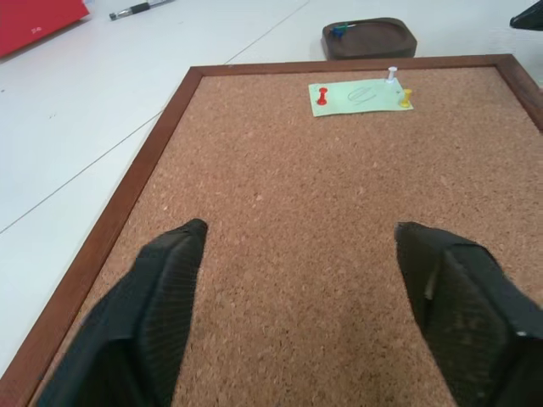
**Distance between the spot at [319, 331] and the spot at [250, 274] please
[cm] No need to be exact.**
4 cm

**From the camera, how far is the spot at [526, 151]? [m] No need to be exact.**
0.20 m

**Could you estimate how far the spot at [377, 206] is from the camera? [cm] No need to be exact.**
18 cm

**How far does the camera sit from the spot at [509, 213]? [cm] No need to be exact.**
17 cm

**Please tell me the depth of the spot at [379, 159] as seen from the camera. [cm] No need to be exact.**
21 cm

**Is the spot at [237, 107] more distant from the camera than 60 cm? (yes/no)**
no

